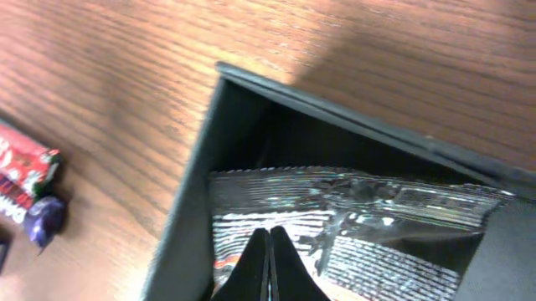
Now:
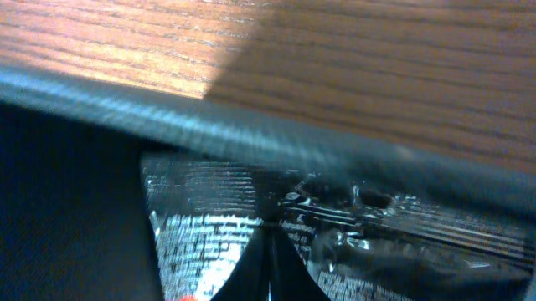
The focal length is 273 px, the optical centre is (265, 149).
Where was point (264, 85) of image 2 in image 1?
[327, 94]
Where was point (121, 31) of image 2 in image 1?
[226, 37]
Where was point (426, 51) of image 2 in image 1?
[452, 89]
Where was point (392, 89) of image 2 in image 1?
[422, 112]
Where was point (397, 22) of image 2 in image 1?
[434, 65]
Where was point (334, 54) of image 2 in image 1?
[383, 81]
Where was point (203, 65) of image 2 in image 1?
[283, 72]
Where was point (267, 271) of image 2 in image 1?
on the gripper
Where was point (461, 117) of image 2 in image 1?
[469, 141]
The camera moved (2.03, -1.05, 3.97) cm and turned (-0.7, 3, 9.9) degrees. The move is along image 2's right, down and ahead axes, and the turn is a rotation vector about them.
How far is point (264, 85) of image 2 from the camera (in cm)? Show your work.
Match in image 1: (327, 94)
Lens distortion: small
With the camera's turn undone = (327, 94) rotated by (0.7, -3, -9.9) degrees = (302, 83)
Shift in x = 302 - 264 = 38 px
Pixels from centre = 302 - 265 = 37 px
Depth = (focal length · move right - pixels from centre · move ahead) / shift = (273 · 2.03 - 37 · 3.97) / 38 = (554.19 - 146.89) / 38 = 407.3 / 38 = 10.7 cm
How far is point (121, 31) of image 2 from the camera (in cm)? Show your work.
Match in image 1: (226, 37)
Lens distortion: small
With the camera's turn undone = (226, 37) rotated by (0.7, -3, -9.9) degrees = (192, 42)
Shift in x = 192 - 121 = 71 px
Pixels from centre = 192 - 265 = -73 px
Depth = (focal length · move right - pixels from centre · move ahead) / shift = (273 · 2.03 - (-73) · 3.97) / 71 = (554.19 - (-289.81)) / 71 = 844 / 71 = 11.9 cm
